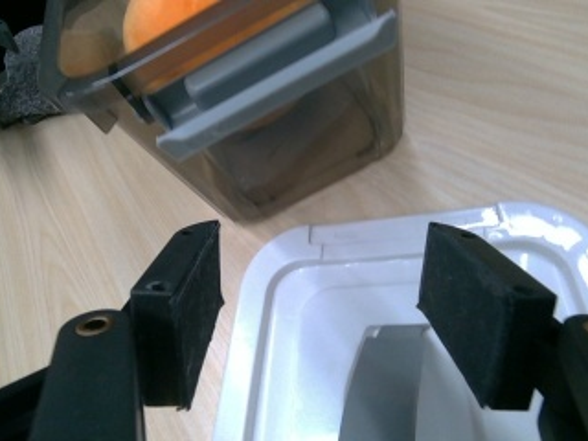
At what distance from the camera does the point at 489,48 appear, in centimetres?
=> About 26.0 centimetres from the camera.
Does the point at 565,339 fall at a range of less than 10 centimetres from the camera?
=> Yes.
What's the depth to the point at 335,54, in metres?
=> About 0.133 metres.
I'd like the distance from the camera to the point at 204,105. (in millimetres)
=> 150 millimetres from the camera.
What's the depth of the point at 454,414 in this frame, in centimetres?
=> Maybe 15.8 centimetres.
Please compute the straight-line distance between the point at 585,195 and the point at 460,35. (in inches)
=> The distance is about 5.7 inches.
